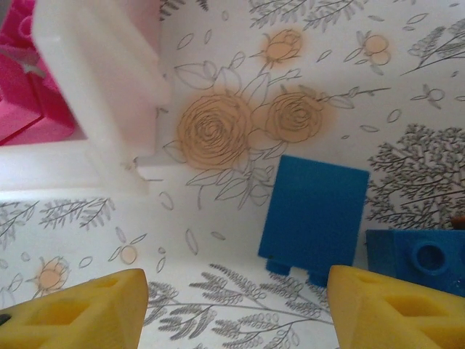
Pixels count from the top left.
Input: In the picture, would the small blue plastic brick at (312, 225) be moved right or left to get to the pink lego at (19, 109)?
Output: left
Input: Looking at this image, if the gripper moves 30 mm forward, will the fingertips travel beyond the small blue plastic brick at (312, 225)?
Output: yes
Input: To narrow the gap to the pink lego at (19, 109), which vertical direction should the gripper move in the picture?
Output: up
